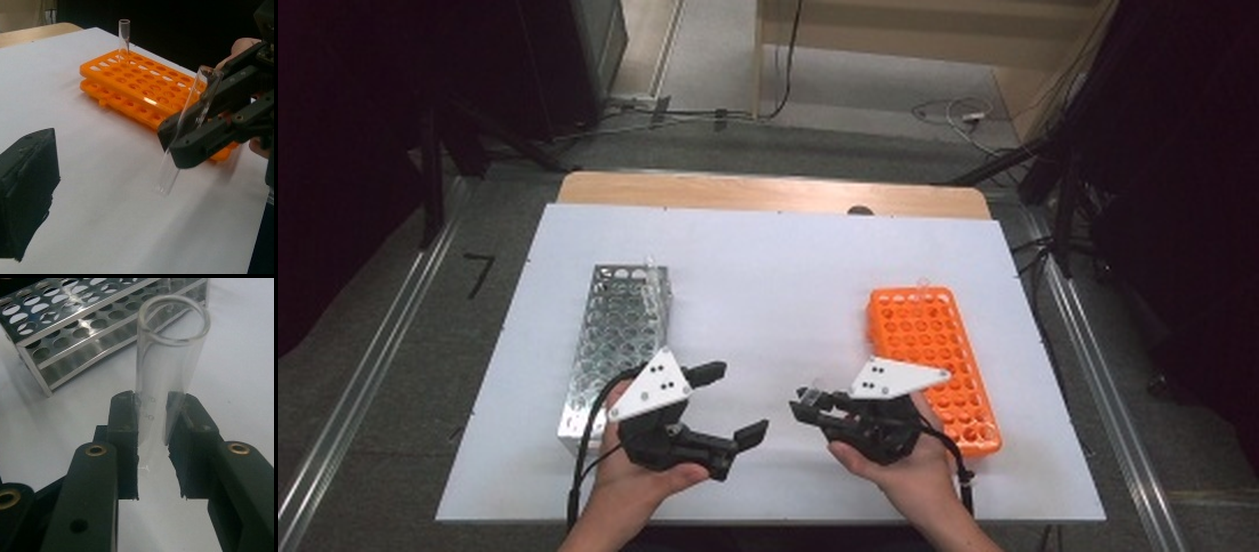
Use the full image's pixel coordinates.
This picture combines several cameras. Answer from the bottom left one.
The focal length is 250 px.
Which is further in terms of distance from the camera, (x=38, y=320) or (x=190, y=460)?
(x=38, y=320)

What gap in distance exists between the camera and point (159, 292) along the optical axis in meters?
0.294

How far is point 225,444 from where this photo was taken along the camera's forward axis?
0.077 m

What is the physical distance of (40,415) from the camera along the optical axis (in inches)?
10.24

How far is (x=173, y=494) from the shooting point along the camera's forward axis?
0.191 meters

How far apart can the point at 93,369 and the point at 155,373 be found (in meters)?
0.231

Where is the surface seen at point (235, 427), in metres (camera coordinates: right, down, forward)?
(0.087, 0.011, 0.219)

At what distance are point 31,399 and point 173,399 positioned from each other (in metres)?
0.237

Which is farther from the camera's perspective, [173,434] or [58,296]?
[58,296]

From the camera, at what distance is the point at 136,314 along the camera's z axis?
0.908 feet

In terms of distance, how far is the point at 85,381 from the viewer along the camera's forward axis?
281 mm

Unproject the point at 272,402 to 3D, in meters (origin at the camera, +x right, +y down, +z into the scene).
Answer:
(0.124, -0.011, 0.229)

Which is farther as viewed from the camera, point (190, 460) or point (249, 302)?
point (249, 302)

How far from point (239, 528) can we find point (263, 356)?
9.80 inches

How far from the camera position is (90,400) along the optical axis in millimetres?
263

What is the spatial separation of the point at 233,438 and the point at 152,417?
14.9 cm

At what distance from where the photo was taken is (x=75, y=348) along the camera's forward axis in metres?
0.257

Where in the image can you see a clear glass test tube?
(164, 363)
